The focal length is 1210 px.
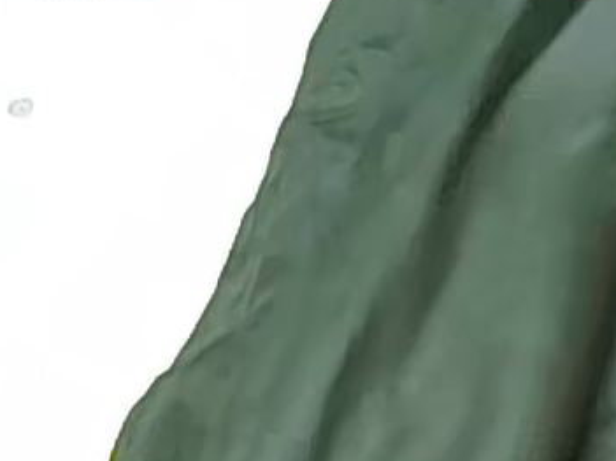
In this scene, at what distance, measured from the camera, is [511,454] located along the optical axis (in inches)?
10.72

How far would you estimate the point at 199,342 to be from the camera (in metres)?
0.490

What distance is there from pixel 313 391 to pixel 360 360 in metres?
0.013

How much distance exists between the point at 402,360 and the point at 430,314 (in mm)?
12

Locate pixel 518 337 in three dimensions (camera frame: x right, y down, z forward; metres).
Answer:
(0.047, 0.024, 0.276)

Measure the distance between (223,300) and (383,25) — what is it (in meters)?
0.160

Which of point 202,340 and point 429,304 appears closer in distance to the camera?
point 429,304

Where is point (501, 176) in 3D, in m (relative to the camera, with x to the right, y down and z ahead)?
(0.044, -0.012, 0.280)

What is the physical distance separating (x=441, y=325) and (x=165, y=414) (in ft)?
0.712

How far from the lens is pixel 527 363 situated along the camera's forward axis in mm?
276

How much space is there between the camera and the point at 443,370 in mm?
269

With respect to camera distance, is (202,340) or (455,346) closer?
(455,346)

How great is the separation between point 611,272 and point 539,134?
0.120 feet

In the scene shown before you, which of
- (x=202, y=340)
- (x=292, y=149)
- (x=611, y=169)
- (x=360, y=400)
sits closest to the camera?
(x=360, y=400)

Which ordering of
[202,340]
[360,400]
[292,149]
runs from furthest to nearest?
[292,149], [202,340], [360,400]

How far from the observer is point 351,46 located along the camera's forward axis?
22.60 inches

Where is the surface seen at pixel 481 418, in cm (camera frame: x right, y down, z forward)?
(3.9, 4.2, 27.1)

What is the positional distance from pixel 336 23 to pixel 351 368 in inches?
13.84

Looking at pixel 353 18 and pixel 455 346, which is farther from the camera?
pixel 353 18

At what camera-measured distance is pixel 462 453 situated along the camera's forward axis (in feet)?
0.883

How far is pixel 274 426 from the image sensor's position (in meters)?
0.266

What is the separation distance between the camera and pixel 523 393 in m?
0.275

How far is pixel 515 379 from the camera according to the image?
27.4 centimetres
